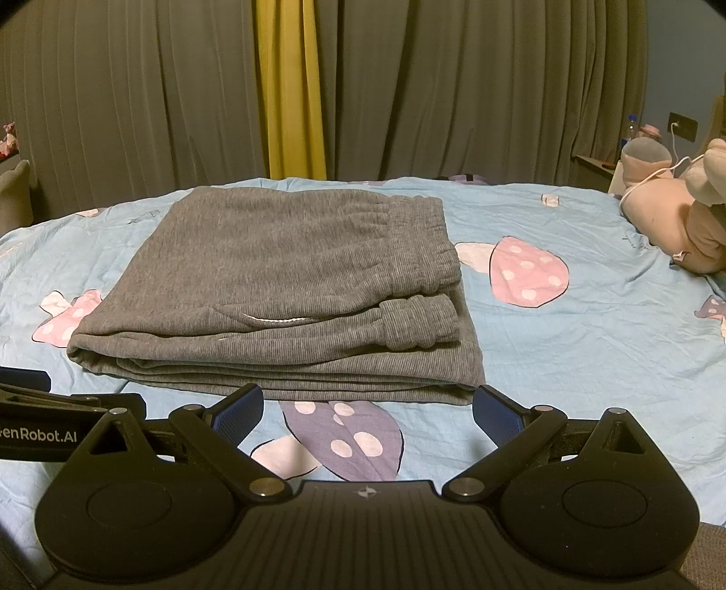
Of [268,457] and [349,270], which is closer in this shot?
[268,457]

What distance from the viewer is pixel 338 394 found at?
0.690 ft

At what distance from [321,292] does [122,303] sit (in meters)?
0.191

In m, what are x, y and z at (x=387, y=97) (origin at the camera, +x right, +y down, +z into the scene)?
(0.065, -0.743, 1.022)

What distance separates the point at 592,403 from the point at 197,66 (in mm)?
1390

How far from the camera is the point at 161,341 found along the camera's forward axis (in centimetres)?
19.8

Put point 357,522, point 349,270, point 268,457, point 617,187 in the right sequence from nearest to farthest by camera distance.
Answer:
point 357,522 < point 268,457 < point 349,270 < point 617,187

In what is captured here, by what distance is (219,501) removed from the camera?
0.157 feet

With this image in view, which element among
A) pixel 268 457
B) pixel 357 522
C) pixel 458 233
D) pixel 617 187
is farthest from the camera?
pixel 617 187

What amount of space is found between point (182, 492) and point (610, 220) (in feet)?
2.124

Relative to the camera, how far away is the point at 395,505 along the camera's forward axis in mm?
51

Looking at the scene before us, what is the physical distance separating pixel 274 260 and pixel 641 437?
267 mm

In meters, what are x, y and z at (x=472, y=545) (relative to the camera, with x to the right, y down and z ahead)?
(0.016, 0.037, 0.041)

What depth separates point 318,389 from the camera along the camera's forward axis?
21.0cm

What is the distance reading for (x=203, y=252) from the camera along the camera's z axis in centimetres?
29.9

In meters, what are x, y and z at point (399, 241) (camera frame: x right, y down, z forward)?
(0.022, -0.048, 0.242)

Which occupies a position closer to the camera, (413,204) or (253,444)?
(253,444)

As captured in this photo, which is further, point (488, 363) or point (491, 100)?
point (491, 100)

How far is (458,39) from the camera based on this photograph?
2.886 feet

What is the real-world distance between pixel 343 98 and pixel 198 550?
1252 millimetres

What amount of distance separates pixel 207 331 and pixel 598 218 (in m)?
0.595

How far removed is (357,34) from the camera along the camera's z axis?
87.8 cm

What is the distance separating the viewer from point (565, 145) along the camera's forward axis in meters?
1.086
